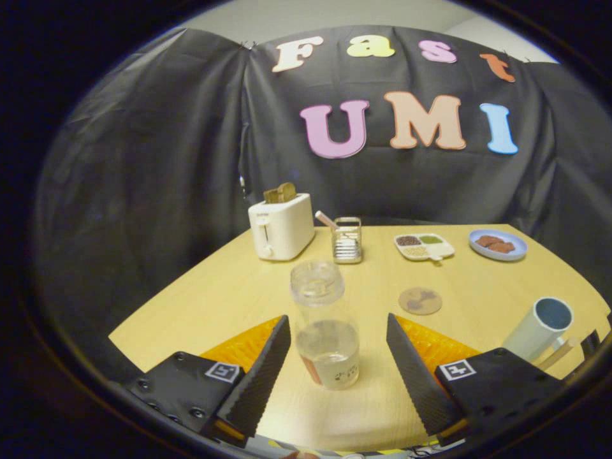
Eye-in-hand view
[request] How far off is the surface at x=428, y=130 from whoever took this picture? (Unit: m)
[reply] 0.642
[request] how far apart the surface at x=265, y=342 and the surface at x=348, y=173
(Unit: m)
[reply] 0.802
[request] From where this photo was taken, how far away is the surface at x=382, y=162? (Unit: m)
[reply] 0.751
[request] How far into the scene is the surface at x=348, y=173, counting from the camera? (Unit: m)
[reply] 0.805
[request] What's the z-distance of the surface at x=231, y=187 from the camera? (Unit: m)
[reply] 0.896
